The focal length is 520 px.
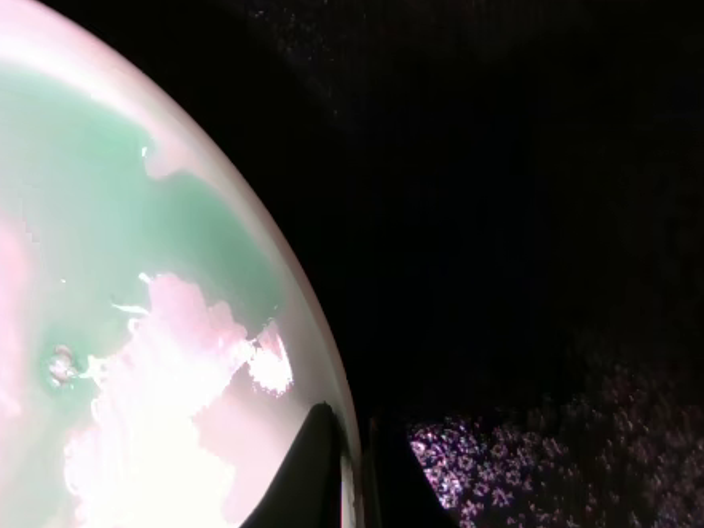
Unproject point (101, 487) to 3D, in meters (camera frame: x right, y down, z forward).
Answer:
(-0.055, 0.049, 0.112)

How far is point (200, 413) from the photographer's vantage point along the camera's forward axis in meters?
0.104

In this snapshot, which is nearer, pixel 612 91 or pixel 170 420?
pixel 612 91

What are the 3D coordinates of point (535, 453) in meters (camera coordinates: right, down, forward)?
(0.034, 0.036, 0.098)

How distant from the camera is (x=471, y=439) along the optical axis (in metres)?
0.100

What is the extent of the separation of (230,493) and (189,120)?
7.5 cm

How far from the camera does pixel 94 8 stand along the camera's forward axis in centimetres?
9.2

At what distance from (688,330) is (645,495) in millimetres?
32

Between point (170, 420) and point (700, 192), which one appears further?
point (170, 420)

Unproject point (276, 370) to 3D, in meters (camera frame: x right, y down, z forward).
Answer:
(-0.014, 0.020, 0.099)

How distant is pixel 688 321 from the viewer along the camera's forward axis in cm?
8.7

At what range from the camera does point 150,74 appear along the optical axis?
0.093 m

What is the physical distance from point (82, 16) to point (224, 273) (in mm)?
54

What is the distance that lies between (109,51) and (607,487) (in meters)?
0.122

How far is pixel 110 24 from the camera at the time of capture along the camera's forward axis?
9.2cm

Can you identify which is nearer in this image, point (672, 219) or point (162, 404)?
point (672, 219)

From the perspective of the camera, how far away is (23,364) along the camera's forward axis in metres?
0.108

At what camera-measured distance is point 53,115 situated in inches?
3.68

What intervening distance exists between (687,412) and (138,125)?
4.31 inches

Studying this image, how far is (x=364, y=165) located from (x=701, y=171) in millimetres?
53

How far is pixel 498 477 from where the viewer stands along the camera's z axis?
0.101 m
